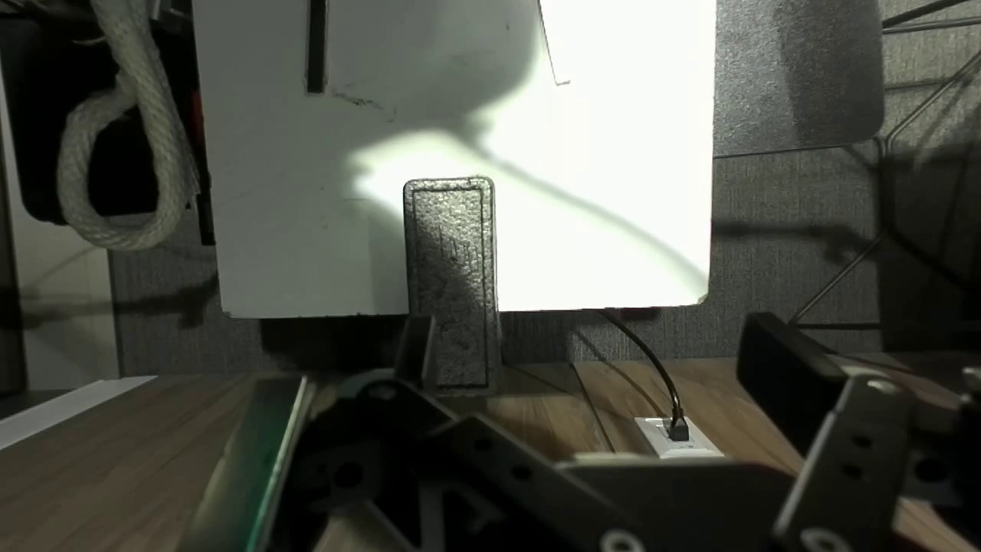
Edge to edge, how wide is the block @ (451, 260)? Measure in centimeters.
5.3 cm
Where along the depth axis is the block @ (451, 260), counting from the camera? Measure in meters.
0.327 m
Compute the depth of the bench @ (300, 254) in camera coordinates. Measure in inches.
13.6 in
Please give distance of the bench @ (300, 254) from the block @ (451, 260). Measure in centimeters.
9.6 cm
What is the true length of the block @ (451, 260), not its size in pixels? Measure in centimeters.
12.7 cm
